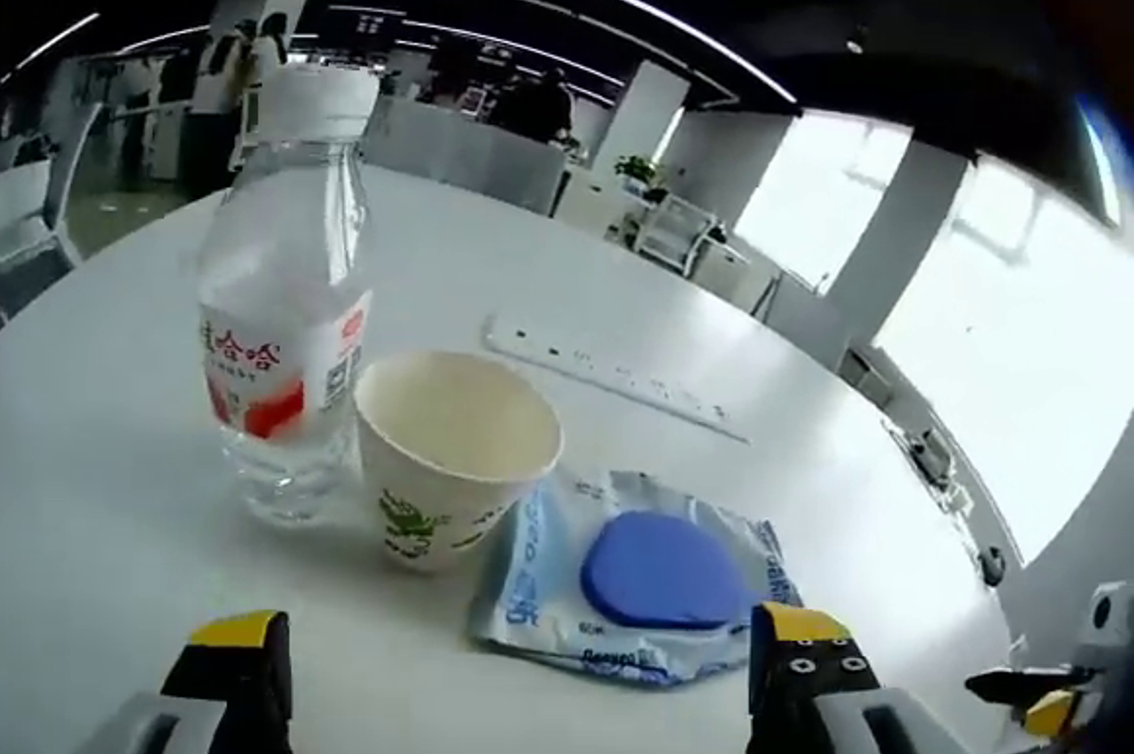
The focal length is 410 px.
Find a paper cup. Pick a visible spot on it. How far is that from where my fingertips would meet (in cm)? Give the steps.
Where the fingertips would meet: at (512, 592), depth ≈ 12.4 cm
Paper cup: at (458, 436), depth ≈ 17.3 cm
Ahead = object depth − fingertip depth = 17.3 − 12.4 = 4.9 cm
Right of the fingertips ≈ -2.3 cm
Down from the fingertips ≈ -4.9 cm
Total distance = √(ahead² + right² + down²) = √(4.9² + (-2.3)² + (-4.9)²) = 7.3 cm
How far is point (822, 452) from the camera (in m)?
0.48
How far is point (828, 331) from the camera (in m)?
1.16
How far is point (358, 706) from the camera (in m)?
0.12
